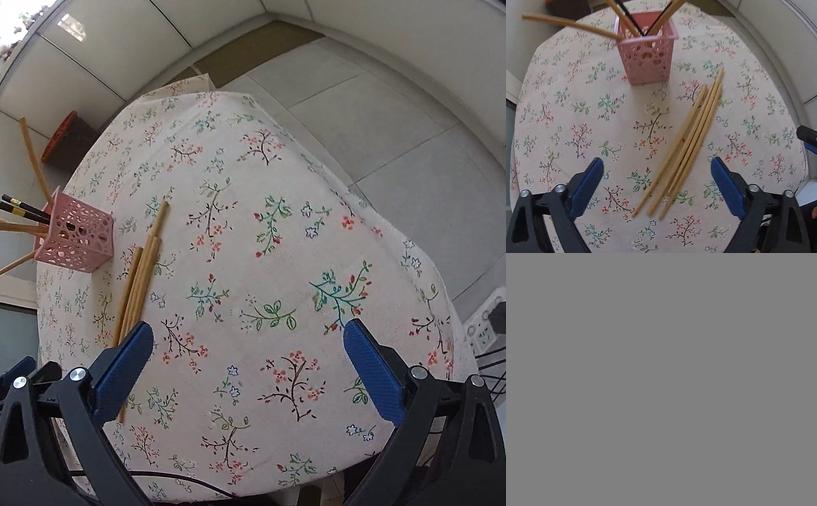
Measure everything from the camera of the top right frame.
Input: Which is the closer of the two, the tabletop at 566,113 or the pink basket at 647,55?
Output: The pink basket is closer to the camera.
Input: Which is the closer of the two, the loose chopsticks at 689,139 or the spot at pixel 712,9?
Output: The loose chopsticks at 689,139 is closer to the camera.
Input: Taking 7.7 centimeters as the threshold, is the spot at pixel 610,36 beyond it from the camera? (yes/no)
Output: Yes
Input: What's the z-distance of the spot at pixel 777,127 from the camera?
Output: 21.8 centimeters from the camera.
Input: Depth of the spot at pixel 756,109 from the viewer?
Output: Roughly 22.7 centimeters.
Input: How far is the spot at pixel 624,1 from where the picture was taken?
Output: Estimated at 71.9 centimeters.
